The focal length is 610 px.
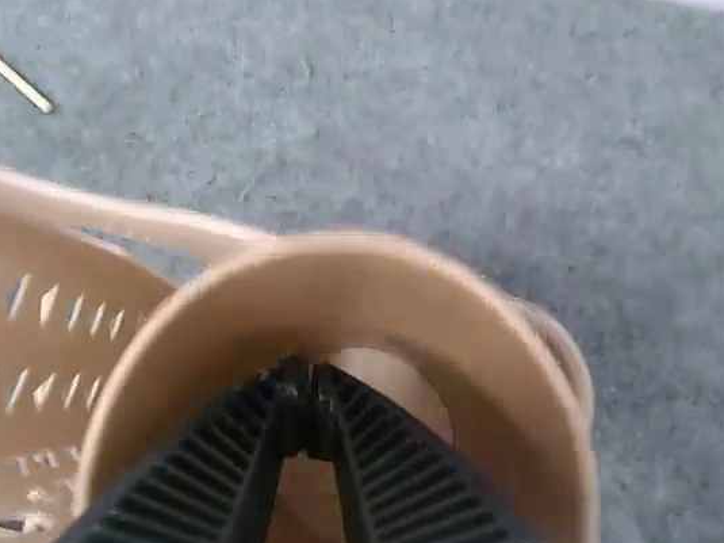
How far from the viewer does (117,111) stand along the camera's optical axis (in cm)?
33.7

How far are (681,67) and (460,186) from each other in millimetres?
140

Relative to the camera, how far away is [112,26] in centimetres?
35.5

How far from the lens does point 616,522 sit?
0.26m

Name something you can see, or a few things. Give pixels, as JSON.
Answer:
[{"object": "paper cups", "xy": [315, 271]}]

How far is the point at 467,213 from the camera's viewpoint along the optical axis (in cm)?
31.0

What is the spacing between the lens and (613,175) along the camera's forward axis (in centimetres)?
31.4

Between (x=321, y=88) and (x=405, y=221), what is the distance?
3.60 inches

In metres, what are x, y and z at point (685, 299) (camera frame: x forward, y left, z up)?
(0.293, -0.153, -0.014)

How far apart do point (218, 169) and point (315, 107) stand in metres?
0.06

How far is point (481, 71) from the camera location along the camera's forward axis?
338 millimetres

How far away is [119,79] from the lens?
343 millimetres

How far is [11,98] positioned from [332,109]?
183 millimetres

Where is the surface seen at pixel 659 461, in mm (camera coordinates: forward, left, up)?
(268, -130, -83)

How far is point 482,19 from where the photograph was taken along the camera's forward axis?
0.35 m

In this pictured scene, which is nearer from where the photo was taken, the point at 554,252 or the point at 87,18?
the point at 554,252
